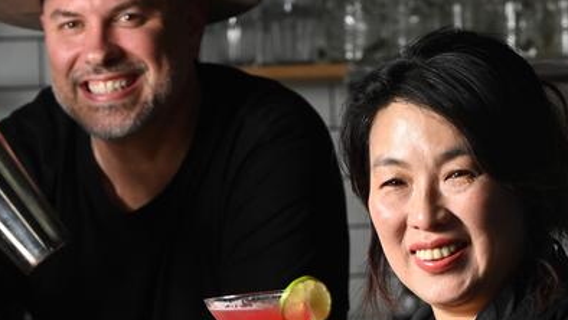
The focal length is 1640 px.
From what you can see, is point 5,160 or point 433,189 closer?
point 433,189

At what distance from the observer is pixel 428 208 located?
173 cm

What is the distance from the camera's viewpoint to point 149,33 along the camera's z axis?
2.73m

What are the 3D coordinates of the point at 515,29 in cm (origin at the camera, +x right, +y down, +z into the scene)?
(55, -31, 387)

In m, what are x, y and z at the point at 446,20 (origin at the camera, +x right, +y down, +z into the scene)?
(0.38, -0.33, 3.89)

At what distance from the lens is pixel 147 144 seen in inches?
110

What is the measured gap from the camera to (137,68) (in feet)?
8.90

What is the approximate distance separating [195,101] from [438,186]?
3.73ft

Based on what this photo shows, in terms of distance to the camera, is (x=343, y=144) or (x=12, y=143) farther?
(x=12, y=143)

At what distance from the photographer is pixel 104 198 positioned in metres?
2.80

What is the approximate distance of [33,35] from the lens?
4.23 meters

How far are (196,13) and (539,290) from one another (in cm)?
129

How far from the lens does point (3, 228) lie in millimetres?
2317

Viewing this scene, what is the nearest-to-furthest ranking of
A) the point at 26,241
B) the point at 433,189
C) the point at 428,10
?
the point at 433,189 → the point at 26,241 → the point at 428,10

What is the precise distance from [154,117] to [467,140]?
3.55ft

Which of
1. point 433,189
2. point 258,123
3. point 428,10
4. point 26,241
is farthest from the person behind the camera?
point 428,10

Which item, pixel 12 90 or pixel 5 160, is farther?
pixel 12 90

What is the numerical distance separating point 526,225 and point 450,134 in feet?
0.47

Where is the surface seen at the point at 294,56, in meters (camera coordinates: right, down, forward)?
(0.03, -0.25, 3.98)

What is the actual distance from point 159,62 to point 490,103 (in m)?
1.08

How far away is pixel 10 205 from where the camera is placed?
231cm

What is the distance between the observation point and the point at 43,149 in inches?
113

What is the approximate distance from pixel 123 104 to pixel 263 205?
0.28 m
